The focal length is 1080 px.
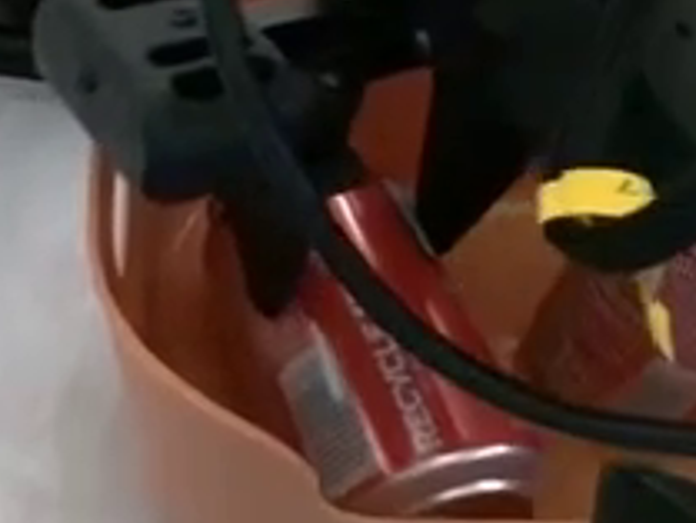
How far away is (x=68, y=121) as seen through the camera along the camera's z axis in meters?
0.420

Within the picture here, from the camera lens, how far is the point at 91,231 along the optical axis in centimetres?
23.2

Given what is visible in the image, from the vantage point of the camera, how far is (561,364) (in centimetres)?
33.2

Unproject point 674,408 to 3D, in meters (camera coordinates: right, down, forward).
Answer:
(0.089, 0.042, 0.322)

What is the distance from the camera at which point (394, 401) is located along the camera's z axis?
0.263m

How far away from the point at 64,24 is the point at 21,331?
151mm

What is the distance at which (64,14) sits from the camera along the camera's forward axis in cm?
23.1

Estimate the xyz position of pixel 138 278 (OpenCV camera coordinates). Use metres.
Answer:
(-0.052, 0.004, 0.264)

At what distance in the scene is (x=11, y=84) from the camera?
42.6cm

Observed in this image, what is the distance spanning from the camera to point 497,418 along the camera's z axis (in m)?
0.264

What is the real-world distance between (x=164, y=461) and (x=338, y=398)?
4.6cm

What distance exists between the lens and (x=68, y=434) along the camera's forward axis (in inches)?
13.01

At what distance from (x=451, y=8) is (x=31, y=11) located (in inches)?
9.00

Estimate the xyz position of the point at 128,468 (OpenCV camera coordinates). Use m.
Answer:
(-0.068, 0.064, 0.327)

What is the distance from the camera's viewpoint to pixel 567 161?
0.207 metres

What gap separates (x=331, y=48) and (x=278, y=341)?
80 millimetres
